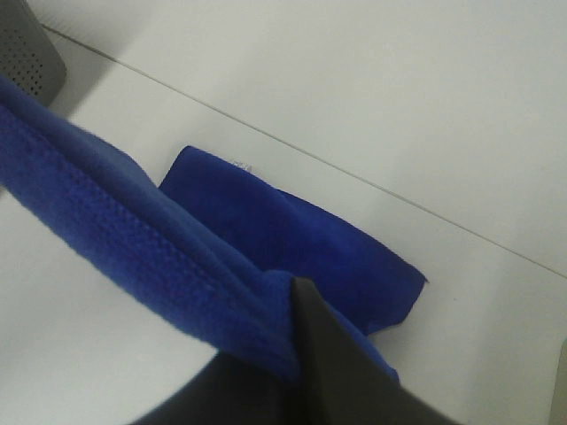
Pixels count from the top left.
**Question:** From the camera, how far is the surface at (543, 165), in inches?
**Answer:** 22.1 inches

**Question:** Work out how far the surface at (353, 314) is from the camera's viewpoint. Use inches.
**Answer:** 19.1 inches

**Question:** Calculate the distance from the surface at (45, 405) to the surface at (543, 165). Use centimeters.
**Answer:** 63.6 centimeters

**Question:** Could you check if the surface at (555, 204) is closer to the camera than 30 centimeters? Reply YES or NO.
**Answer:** NO

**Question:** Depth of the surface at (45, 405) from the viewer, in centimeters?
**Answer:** 46.6 centimeters

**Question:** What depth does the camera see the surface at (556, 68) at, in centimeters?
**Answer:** 61.9 centimeters

